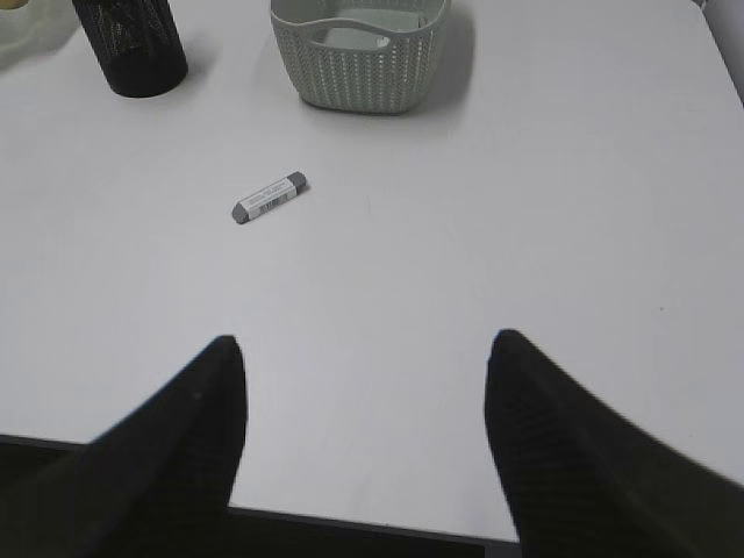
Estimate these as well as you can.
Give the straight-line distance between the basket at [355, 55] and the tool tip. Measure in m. About 0.390m.
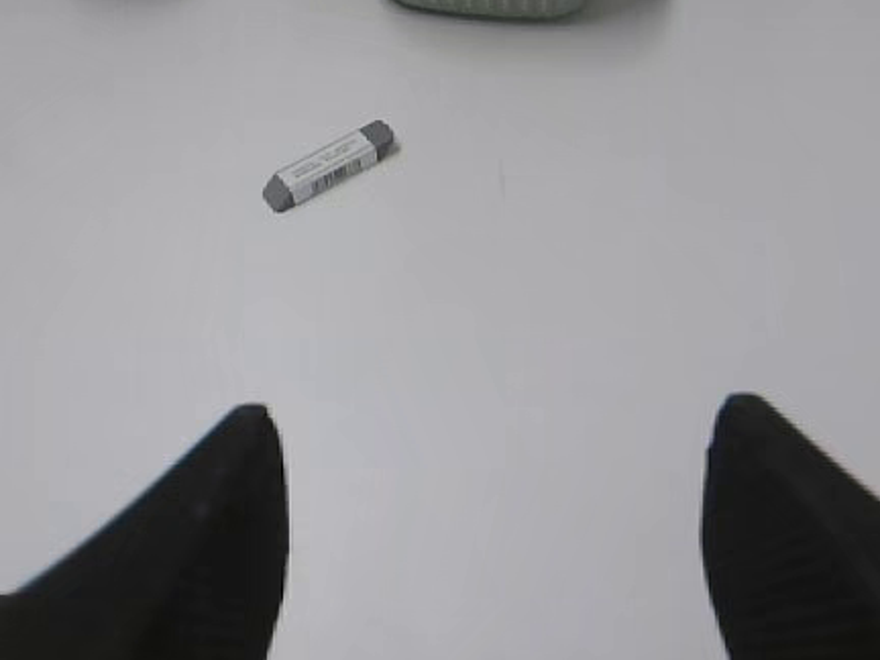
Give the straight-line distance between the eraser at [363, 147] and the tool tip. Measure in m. About 0.345m.
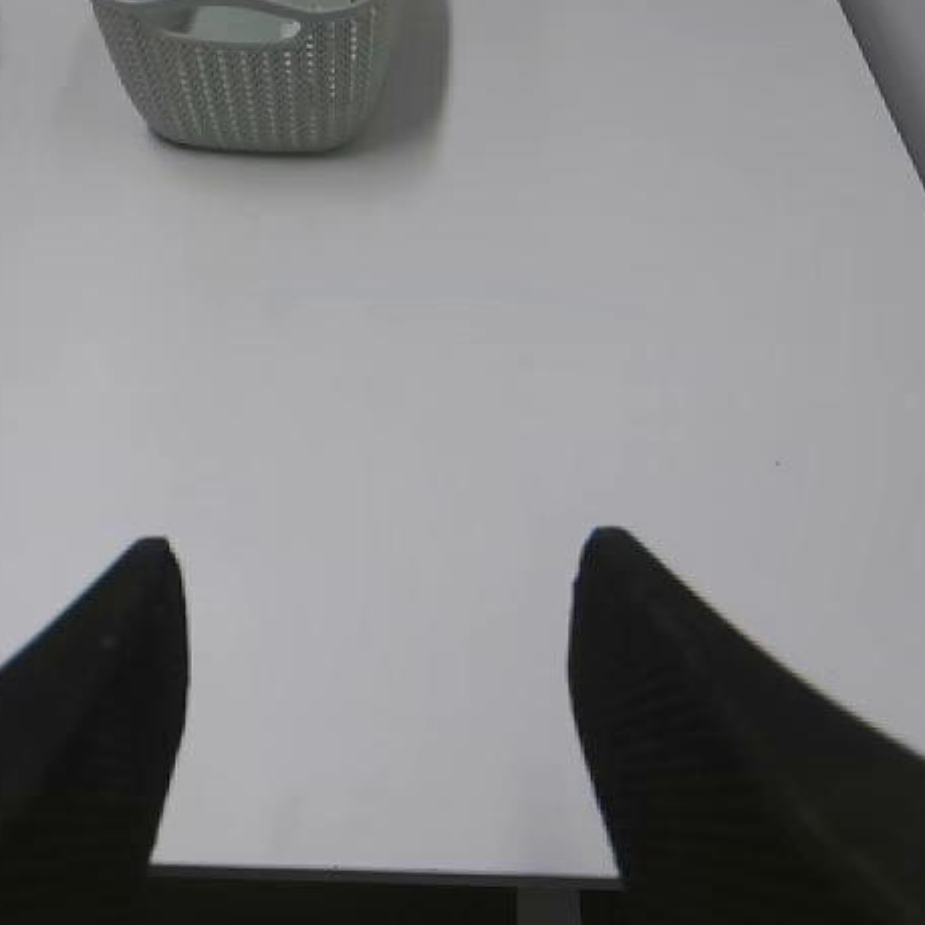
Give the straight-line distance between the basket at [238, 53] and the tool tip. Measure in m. About 0.392m.
